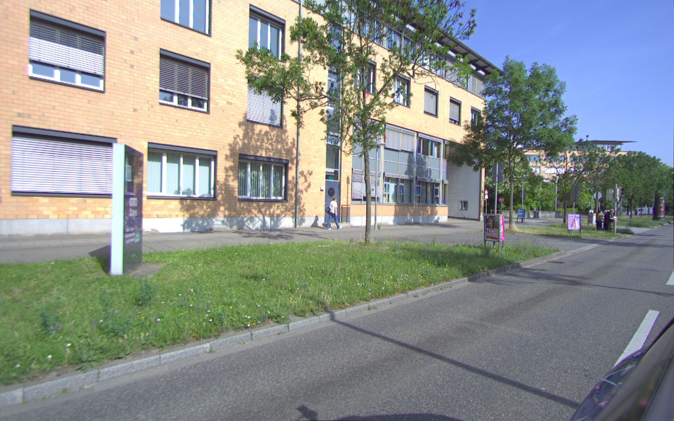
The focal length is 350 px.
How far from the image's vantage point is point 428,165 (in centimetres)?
2644

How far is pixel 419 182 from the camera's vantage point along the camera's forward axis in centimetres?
2615

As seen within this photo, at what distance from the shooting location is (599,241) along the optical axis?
16831 millimetres

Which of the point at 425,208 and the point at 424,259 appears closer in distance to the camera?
the point at 424,259

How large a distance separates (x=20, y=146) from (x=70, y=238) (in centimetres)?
318

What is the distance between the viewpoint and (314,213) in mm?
18743

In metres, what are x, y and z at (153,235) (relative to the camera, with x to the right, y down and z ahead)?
(-6.29, 0.99, 12.22)

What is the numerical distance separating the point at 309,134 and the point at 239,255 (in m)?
10.9

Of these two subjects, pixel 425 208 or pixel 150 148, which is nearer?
pixel 150 148

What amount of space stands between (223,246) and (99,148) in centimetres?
649

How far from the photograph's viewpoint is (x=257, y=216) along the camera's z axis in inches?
645

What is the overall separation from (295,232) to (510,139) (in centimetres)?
1317

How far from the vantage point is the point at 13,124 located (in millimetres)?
10618

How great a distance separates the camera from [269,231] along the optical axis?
600 inches

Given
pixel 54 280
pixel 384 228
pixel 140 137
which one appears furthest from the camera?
pixel 384 228

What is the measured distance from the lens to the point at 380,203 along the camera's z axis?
22477 mm

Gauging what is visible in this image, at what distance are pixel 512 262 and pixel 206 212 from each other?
11558 millimetres

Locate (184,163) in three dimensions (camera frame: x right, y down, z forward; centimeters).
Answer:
(-623, -175, 1471)

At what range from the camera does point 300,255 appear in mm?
9103

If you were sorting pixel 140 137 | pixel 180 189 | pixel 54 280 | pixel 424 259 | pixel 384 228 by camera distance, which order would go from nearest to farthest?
1. pixel 54 280
2. pixel 424 259
3. pixel 140 137
4. pixel 180 189
5. pixel 384 228

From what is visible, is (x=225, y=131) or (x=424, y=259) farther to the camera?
(x=225, y=131)

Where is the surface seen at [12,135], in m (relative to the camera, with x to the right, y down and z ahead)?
(-9.93, -2.12, 10.80)

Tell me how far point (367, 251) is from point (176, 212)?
8275 mm
